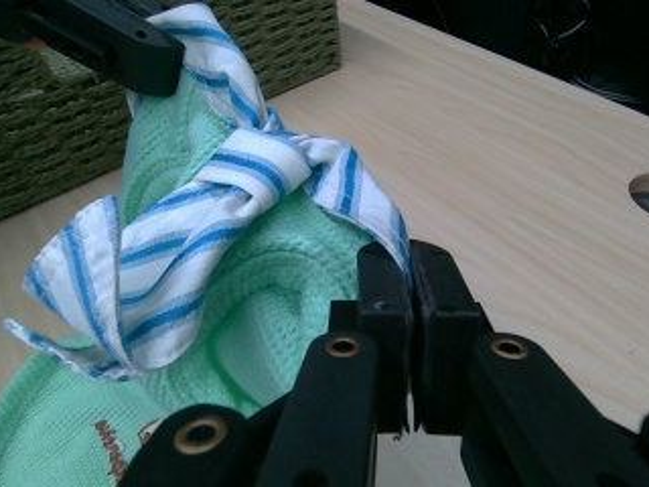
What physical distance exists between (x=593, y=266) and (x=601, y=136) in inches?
5.44

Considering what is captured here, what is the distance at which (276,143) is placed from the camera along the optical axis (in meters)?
0.10

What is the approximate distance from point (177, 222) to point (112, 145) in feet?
0.93

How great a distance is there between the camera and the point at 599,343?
8.58 inches

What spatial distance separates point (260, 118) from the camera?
0.12m

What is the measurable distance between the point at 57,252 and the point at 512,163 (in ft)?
0.99

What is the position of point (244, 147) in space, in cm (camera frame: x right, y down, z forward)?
(-1.8, -2.2, 10.1)

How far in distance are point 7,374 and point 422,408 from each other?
0.821 feet

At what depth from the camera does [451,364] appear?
0.07 m

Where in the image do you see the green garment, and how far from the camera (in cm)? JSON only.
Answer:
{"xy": [254, 335], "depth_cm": 11.2}

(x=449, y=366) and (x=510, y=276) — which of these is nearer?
(x=449, y=366)

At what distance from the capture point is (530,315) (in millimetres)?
232

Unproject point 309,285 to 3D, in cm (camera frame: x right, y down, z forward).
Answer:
(-0.3, 1.0, 10.3)

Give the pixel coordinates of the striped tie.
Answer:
(222,216)

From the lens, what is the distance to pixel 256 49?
37.2cm

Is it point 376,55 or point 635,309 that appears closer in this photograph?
point 635,309

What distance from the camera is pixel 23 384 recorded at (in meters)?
0.22

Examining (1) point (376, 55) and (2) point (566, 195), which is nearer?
(2) point (566, 195)

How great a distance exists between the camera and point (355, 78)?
1.370ft
